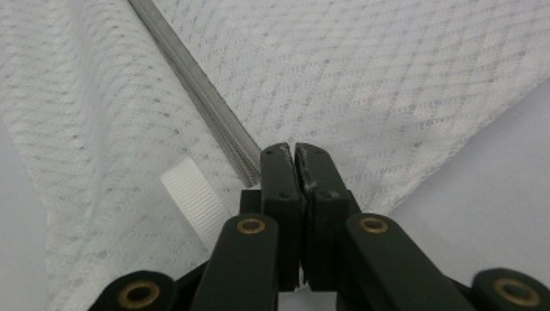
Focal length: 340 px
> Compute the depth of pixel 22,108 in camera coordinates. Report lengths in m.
0.135
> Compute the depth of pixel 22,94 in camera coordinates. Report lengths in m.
0.140
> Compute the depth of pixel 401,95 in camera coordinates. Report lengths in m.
0.105
